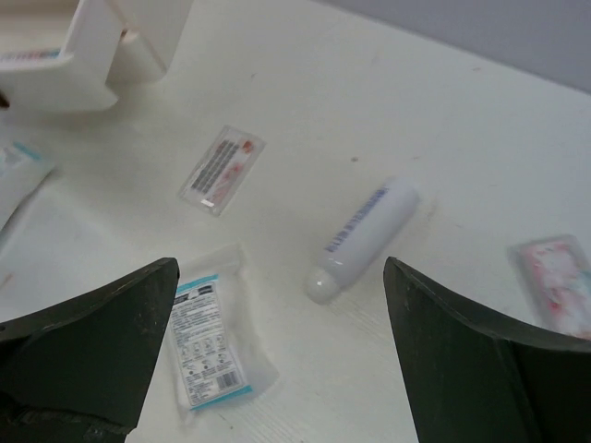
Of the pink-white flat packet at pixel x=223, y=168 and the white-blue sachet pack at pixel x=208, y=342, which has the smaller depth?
the white-blue sachet pack
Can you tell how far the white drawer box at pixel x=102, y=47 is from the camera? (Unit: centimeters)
around 44.4 centimeters
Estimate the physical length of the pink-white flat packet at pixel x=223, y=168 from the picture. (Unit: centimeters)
around 12.5 centimeters
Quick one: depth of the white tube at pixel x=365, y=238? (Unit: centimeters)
around 38.8 centimeters
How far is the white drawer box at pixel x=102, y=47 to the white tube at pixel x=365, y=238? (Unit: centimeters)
around 39.6 centimeters
